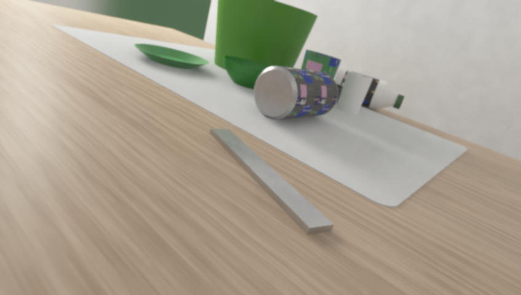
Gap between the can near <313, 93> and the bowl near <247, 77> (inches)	2
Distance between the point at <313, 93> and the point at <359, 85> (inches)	8
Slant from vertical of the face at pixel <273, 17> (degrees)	9
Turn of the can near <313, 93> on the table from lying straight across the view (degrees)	51
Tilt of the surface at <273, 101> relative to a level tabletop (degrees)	90
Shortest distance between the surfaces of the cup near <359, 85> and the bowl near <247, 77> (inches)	5
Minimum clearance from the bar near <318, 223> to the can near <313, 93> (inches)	4
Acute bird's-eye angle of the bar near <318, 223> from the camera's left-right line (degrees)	59
